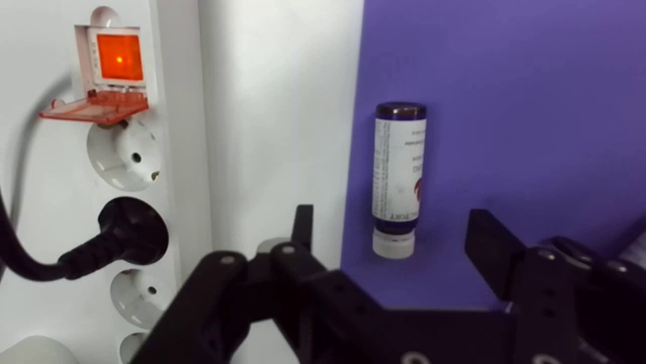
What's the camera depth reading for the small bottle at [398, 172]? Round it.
19 cm
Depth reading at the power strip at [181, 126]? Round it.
19 cm
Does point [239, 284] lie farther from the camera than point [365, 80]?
No
